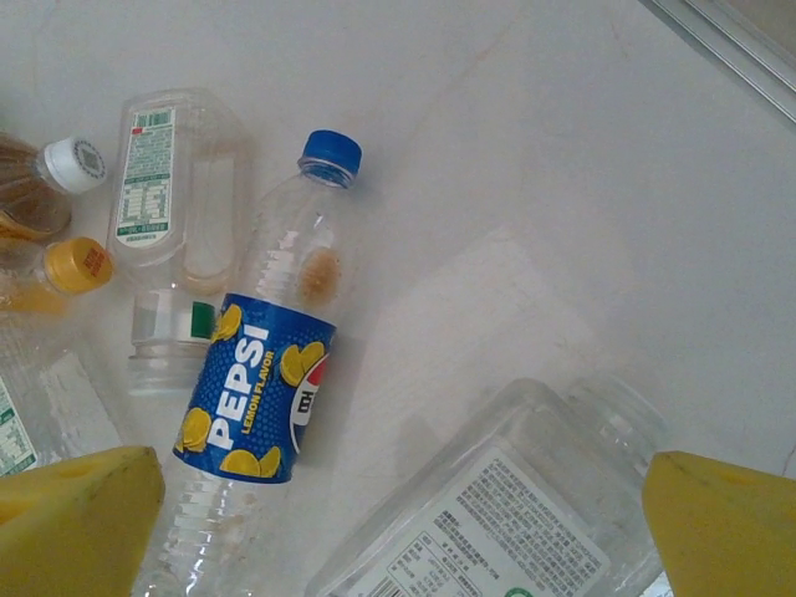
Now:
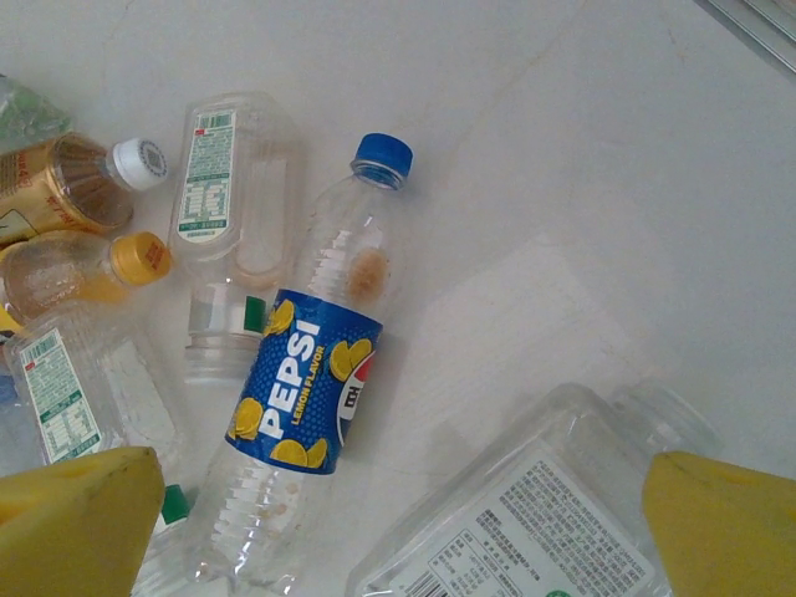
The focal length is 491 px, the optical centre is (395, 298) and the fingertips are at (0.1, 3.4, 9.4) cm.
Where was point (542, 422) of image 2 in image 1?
[498, 419]
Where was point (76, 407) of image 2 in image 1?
[8, 426]
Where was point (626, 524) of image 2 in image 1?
[584, 517]
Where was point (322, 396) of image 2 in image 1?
[274, 402]
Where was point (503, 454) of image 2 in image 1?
[460, 453]
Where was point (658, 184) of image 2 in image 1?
[607, 177]
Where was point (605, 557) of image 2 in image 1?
[562, 552]
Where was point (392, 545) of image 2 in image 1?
[351, 551]
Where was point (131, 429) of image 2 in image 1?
[71, 447]
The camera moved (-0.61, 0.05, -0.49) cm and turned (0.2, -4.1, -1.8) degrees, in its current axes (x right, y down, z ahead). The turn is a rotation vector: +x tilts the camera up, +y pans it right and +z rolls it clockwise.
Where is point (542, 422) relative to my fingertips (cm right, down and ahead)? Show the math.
In image 1: (498, 419)
Lens distortion: small, but there's too little parallax to triangulate reliably
Depth by eye ≈ 19.5 cm
Right of the camera = (x - centre x) * depth / focal length = (542 - 395) * 19.5 / 491 = 5.8 cm
Down from the camera = (y - centre y) * depth / focal length = (422 - 298) * 19.5 / 491 = 4.9 cm
From the fingertips = (right, down, depth) - fingertips = (5.8, 4.9, 19.5) - (0.1, 3.4, 9.4) = (5.7, 1.5, 10.1) cm
Between the fingers? no
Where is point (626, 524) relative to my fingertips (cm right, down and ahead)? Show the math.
In image 1: (584, 517)
Lens distortion: small
With the camera's turn undone = (584, 517) rotated by (-0.2, 4.1, 1.8) degrees = (619, 532)
Shift in y = 532 - 524 = 8 px, too small to triangulate
Depth by eye ≈ 18.1 cm
Right of the camera = (x - centre x) * depth / focal length = (626 - 395) * 18.1 / 491 = 8.5 cm
Down from the camera = (y - centre y) * depth / focal length = (524 - 298) * 18.1 / 491 = 8.3 cm
From the fingertips = (right, down, depth) - fingertips = (8.5, 8.3, 18.1) - (0.1, 3.4, 9.4) = (8.4, 4.9, 8.7) cm
Between the fingers? no
